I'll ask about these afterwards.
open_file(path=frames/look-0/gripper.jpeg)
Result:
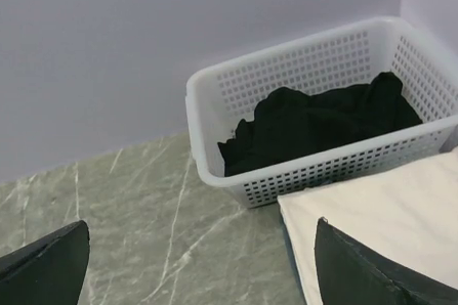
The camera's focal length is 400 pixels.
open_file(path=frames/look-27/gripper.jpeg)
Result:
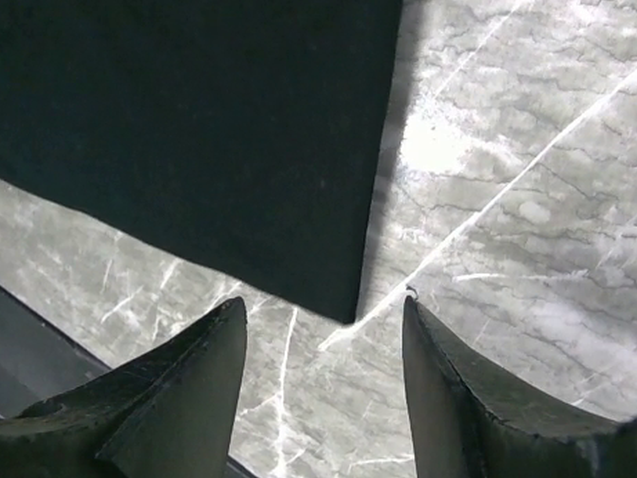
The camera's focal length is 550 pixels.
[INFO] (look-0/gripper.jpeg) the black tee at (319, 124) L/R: Right.
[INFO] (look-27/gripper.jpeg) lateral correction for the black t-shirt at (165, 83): Left.
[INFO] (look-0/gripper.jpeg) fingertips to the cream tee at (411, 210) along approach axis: 18.1 cm.
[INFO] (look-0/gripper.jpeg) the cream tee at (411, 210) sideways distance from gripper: Right: 22.2 cm.
